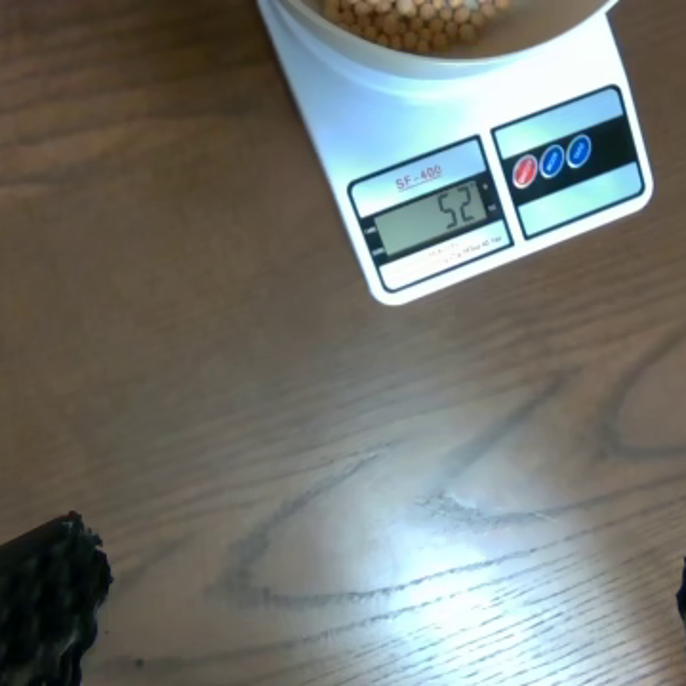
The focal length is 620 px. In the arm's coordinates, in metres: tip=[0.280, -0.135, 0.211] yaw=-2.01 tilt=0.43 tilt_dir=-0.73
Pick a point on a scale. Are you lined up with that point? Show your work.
Scale: at (484, 162)
Spot straight below the gripper: (341, 391)
Gap right in the image ≈ 0.065 m
Gap up in the image ≈ 0.111 m
Image right, in the arm's axes = (cos(yaw), sin(yaw)) = (cos(-2.01), sin(-2.01)) = (-0.425, -0.905)
Image up, in the arm's axes = (-sin(yaw), cos(yaw)) = (0.905, -0.425)
Move = gap right × image right + gap up × image up = 0.065 × (-0.425, -0.905) + 0.111 × (0.905, -0.425) = (0.073, -0.106) m
Goal = tip + move = (0.280, -0.135) + (0.073, -0.106) = (0.353, -0.241) m
Length of the move = √(0.073² + (-0.106)²) = 0.129 m
Lined up (within 0.02 m)? 0.129 ≥ 0.02, so no
